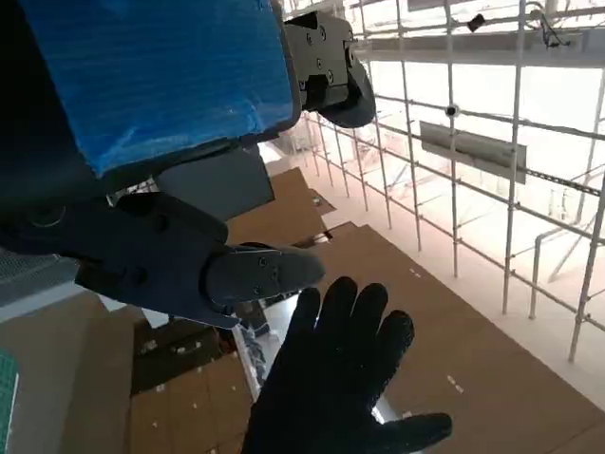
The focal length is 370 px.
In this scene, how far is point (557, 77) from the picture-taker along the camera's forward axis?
2.28 meters

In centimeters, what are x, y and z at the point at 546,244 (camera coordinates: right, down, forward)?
(172.3, 12.4, 260.8)

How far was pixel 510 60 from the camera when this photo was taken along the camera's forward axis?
8.098ft

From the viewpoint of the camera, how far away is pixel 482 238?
3.20 meters

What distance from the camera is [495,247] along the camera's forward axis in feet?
10.10

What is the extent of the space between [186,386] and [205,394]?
0.529 ft

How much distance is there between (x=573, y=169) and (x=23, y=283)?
2.91 metres

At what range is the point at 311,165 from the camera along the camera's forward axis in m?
5.30

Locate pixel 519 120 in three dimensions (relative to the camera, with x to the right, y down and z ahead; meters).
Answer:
(1.514, -0.747, 2.588)

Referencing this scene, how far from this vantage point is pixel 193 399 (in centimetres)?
234.2

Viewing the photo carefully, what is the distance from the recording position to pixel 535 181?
2628 millimetres

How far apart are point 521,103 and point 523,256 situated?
1.12 m

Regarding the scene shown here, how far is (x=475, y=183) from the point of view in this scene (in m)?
3.15

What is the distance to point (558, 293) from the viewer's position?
98.85 inches

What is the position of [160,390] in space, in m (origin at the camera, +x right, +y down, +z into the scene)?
(-0.936, 1.077, 2.421)
